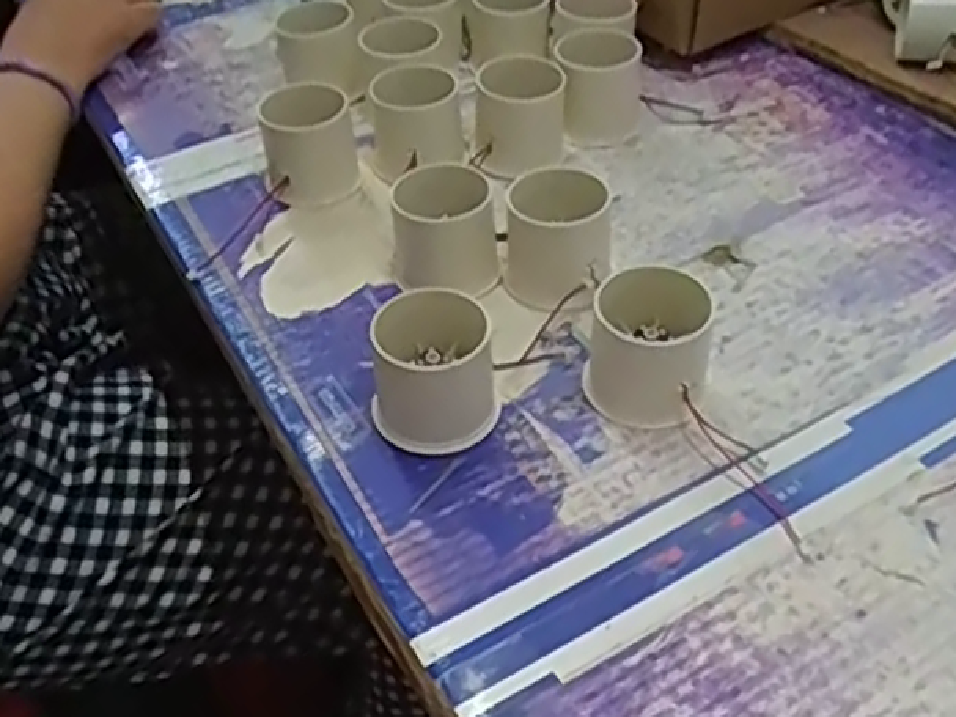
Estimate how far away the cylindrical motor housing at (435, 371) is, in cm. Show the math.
Edge pixels: (433, 286), (433, 456)
Actual size ≈ 7.4 cm
Apparent size = 456 - 286 = 170 px
Focal length ≈ 1020 px
Distance from the camera = focal length * actual size / apparent size = 1020 * 7.4 / 170 = 44.4 cm
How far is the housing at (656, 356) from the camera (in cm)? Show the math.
Edge pixels: (647, 266), (648, 429)
Actual size ≈ 7.2 cm
Apparent size = sqrt((648 - 647)^2 + (429 - 266)^2) = 163 px
Distance from the camera = focal length * actual size / apparent size = 1020 * 7.2 / 163 = 45.1 cm
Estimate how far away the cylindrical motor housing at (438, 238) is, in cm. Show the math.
Edge pixels: (446, 162), (446, 287)
Actual size ≈ 6.3 cm
Apparent size = 287 - 162 = 125 px
Distance from the camera = focal length * actual size / apparent size = 1020 * 6.3 / 125 = 51.4 cm
